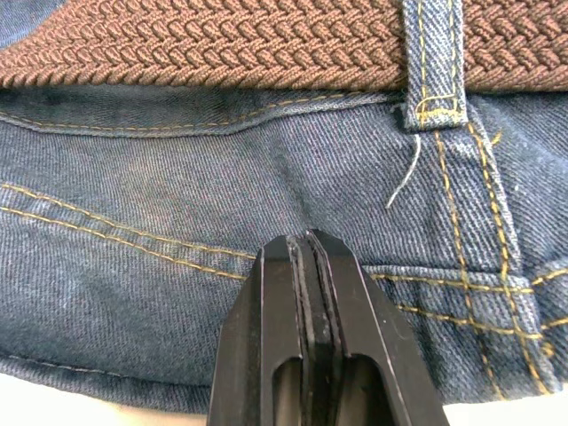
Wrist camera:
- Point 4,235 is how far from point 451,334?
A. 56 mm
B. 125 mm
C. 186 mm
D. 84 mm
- B
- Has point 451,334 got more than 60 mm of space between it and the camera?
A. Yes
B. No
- A
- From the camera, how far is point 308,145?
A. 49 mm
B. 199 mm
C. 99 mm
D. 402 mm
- C
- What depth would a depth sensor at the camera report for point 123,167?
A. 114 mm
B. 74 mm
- A
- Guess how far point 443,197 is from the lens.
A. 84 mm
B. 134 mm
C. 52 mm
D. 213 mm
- A
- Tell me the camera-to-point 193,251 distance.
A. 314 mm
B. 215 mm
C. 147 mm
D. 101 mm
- D
